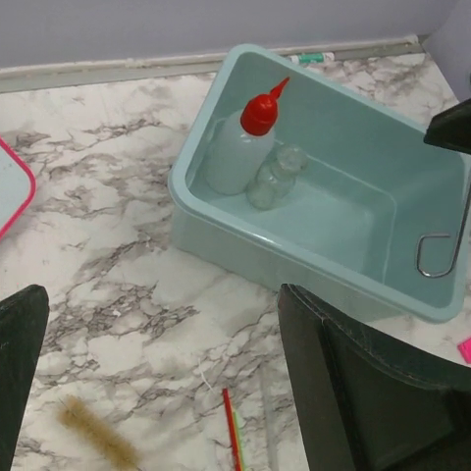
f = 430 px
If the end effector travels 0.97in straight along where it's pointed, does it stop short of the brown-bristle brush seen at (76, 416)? Yes
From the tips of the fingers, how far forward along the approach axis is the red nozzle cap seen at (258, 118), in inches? 11.0in
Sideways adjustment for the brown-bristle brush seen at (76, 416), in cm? Left by 9.9cm
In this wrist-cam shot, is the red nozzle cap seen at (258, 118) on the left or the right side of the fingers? Right
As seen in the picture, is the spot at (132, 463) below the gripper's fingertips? Yes
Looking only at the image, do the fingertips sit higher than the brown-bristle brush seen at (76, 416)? Yes
